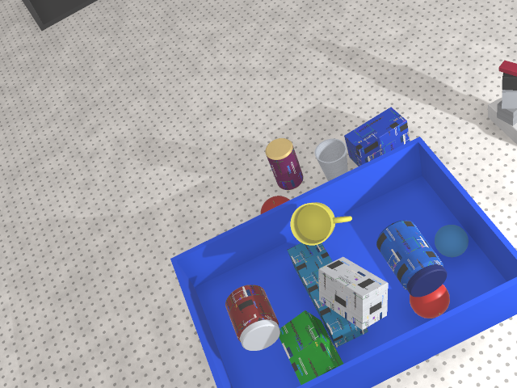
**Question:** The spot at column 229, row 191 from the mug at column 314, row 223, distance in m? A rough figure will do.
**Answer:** About 0.3 metres

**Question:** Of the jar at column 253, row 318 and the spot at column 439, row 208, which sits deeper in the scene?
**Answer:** The spot at column 439, row 208

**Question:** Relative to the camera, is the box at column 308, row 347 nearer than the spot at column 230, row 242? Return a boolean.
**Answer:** True

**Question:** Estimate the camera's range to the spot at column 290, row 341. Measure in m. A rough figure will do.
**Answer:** About 1.3 metres

